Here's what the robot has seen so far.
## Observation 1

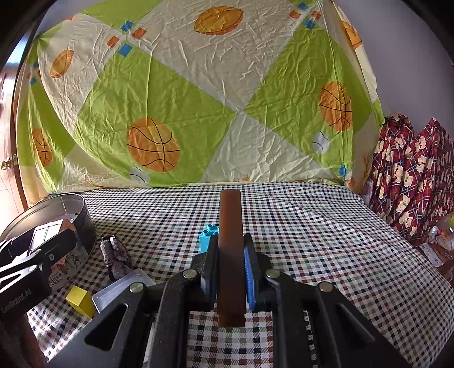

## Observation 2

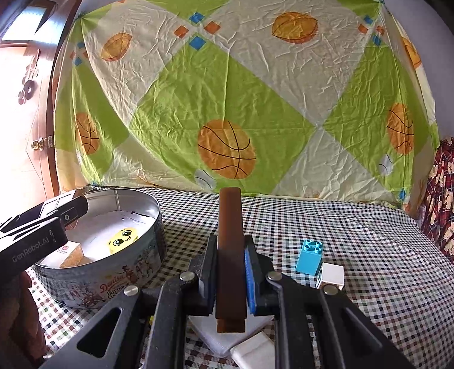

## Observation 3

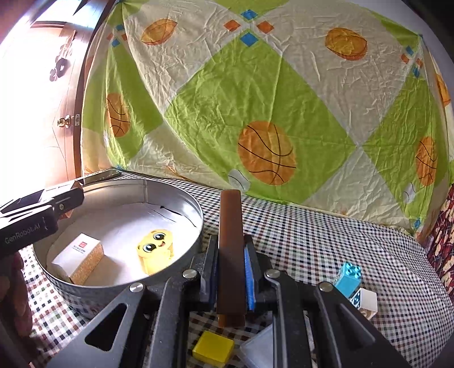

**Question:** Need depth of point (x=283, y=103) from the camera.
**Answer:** 0.363 m.

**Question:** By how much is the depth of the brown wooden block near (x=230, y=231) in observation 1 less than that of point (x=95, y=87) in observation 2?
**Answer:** 0.356 m.

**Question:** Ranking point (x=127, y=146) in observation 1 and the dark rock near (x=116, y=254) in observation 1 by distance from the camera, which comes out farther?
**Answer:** Point (x=127, y=146) in observation 1.

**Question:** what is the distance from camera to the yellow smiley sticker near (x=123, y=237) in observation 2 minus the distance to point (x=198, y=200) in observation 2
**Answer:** -0.251 m.

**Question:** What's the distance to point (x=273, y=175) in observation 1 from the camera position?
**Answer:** 0.501 m.

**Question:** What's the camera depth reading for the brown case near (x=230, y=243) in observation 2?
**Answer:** 0.103 m.

